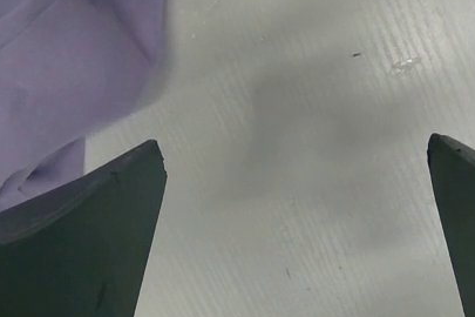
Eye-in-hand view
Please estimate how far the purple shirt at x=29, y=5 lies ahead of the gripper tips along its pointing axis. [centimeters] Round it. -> About 6 centimeters.
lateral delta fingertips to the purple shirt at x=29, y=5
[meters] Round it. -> Left by 0.11 meters.
